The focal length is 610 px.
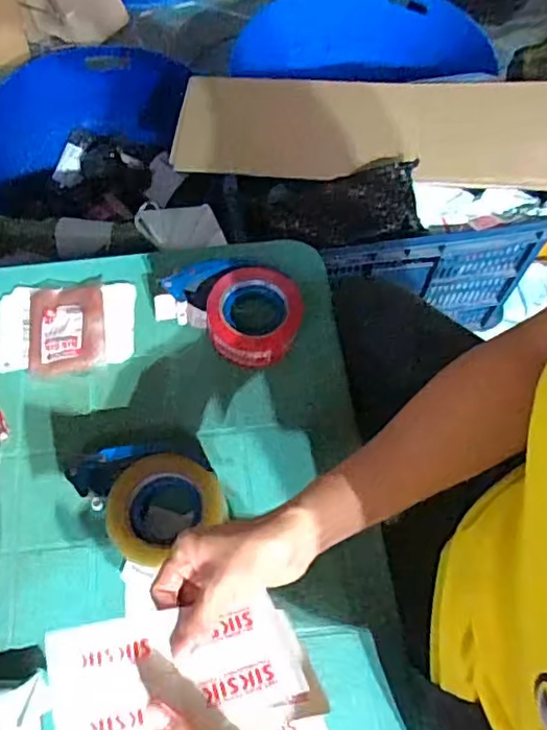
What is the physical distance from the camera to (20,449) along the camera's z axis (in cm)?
67.5

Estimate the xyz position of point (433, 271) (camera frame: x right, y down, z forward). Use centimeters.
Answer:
(24.6, -14.7, 100.4)

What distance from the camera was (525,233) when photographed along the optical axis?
0.97 meters

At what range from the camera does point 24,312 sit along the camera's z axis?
2.395 feet

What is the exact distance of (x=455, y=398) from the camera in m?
0.44

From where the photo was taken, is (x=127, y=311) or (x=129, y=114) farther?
(x=129, y=114)

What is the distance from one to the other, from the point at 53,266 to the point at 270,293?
0.28 metres

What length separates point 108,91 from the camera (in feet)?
4.70

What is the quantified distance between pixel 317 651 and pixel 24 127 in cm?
137.1

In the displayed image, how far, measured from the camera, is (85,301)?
73.9cm

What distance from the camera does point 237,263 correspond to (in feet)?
2.43

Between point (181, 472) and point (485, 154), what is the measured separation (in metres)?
0.89

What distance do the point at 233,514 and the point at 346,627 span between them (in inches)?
5.98

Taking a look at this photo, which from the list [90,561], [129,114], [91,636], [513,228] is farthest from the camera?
[129,114]

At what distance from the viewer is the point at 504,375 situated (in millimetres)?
432

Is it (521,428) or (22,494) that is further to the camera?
(22,494)

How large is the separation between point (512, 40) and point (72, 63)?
147.2 centimetres

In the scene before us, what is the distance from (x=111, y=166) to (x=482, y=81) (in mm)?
792

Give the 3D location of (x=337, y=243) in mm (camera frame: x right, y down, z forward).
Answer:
(93, -184, 954)

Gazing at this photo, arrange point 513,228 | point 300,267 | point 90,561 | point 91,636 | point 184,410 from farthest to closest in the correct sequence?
point 513,228 → point 300,267 → point 184,410 → point 90,561 → point 91,636

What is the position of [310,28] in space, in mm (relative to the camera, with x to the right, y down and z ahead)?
(86, -843, 1570)

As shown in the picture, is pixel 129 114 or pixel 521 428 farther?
pixel 129 114

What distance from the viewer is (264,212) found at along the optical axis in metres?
0.95
